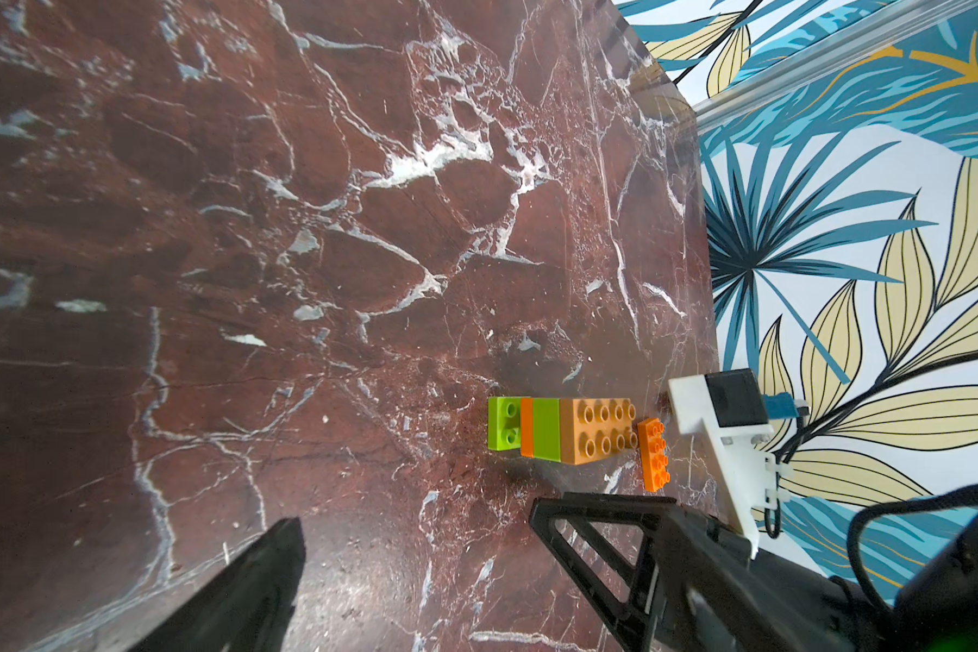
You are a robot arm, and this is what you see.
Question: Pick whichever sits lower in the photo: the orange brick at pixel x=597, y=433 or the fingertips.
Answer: The fingertips.

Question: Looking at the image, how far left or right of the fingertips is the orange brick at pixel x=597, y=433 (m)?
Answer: 0.067 m to the right.

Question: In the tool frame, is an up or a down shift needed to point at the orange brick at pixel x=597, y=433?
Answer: Down.

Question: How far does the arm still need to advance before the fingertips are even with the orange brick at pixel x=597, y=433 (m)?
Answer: ~0.096 m.

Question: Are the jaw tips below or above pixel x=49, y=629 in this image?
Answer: Above.

